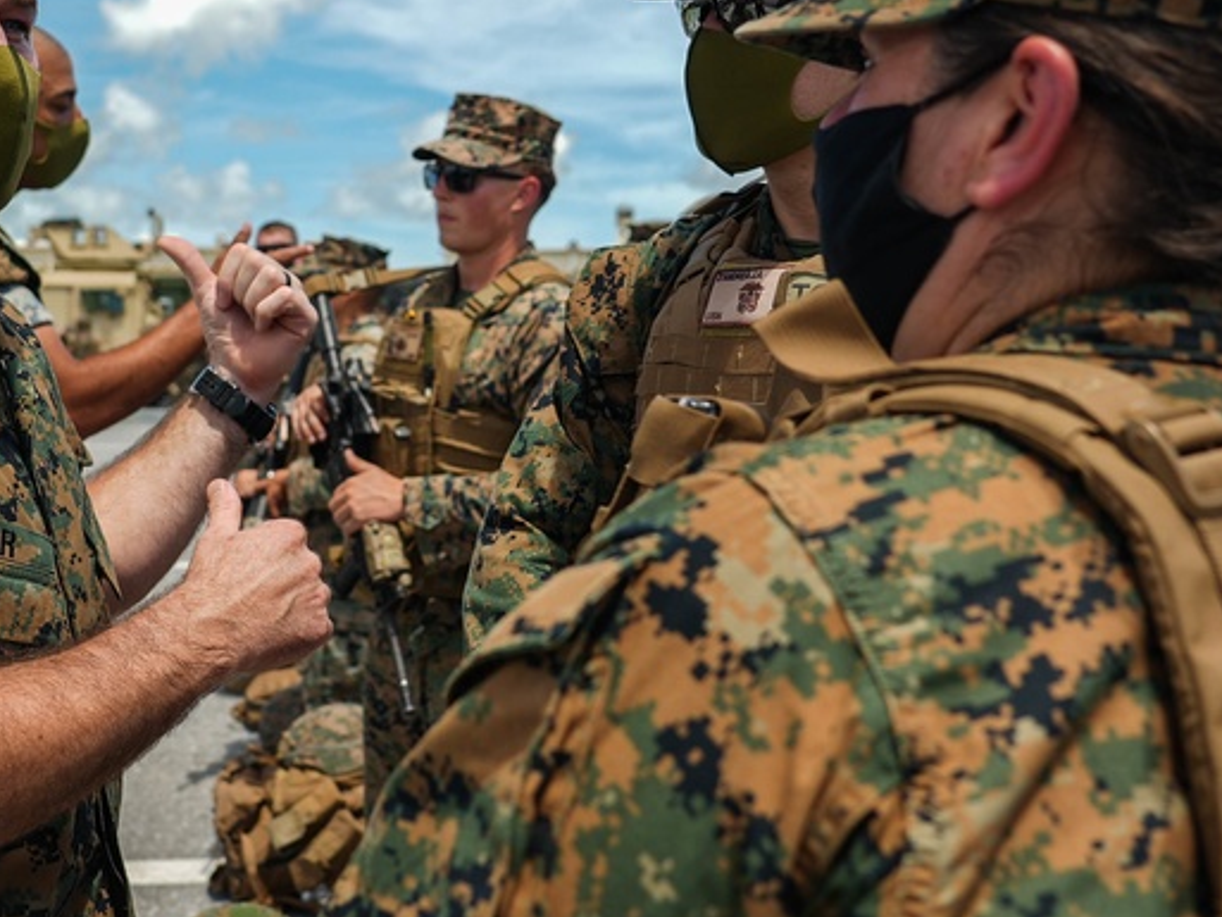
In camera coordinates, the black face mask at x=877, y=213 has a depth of 90 cm.
